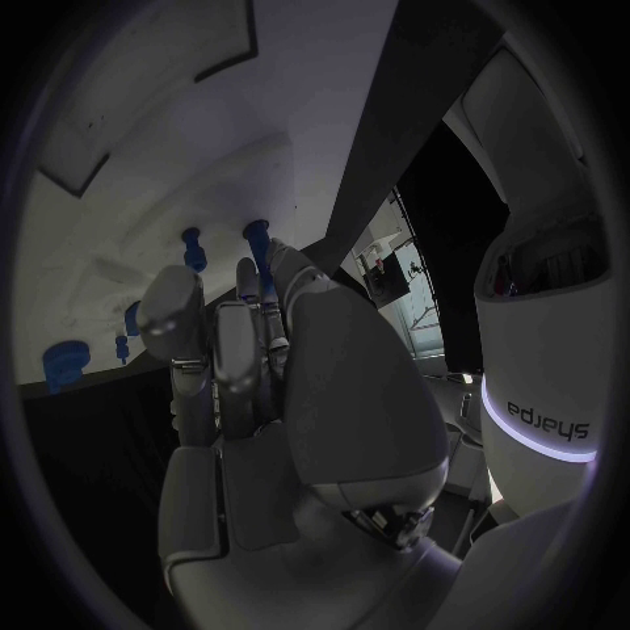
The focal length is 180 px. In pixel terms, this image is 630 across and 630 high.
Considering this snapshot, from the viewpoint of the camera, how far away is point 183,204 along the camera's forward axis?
0.070 meters

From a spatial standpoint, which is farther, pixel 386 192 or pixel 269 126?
pixel 386 192

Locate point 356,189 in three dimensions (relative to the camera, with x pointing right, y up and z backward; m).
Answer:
(0.046, 0.100, -0.158)

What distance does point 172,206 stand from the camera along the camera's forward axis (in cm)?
6.7

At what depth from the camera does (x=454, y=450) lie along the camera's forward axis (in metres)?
1.758

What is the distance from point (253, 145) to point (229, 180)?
20 millimetres

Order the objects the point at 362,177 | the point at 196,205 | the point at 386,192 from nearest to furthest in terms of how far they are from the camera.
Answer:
the point at 196,205
the point at 362,177
the point at 386,192

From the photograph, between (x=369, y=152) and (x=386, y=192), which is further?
(x=386, y=192)

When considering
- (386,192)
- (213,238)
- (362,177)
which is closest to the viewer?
(213,238)

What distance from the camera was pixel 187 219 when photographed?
0.266 feet

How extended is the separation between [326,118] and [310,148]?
0.72 inches

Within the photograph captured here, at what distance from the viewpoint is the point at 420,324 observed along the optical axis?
3.487 metres

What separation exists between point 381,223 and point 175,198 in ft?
5.718

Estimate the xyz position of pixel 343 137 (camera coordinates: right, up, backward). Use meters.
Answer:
(0.020, 0.087, -0.087)

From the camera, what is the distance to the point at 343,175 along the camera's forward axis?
0.126 metres

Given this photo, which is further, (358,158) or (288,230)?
(288,230)

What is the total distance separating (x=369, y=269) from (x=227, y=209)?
5.940ft

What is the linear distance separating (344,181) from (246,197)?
0.286ft

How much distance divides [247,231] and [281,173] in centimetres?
4.7

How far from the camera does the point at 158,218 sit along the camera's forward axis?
0.066 meters

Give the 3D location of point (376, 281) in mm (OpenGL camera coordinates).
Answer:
(684, 274, -1759)

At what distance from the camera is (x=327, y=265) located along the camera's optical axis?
42.2cm

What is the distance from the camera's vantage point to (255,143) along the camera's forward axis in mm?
65
